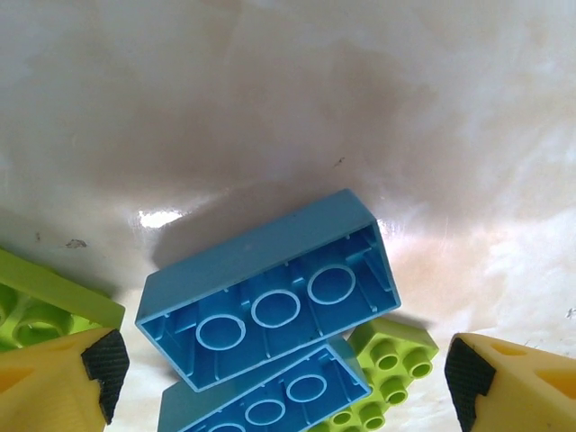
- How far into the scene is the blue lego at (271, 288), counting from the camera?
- 3.6 inches
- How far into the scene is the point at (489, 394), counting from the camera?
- 3.0 inches
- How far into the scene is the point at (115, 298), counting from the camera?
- 4.3 inches
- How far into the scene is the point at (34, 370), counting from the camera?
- 2.7 inches
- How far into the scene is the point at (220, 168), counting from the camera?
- 3.8 inches
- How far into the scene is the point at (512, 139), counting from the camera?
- 4.2 inches
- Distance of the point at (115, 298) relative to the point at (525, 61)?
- 5.4 inches
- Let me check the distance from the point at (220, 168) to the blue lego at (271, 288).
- 1.4 inches
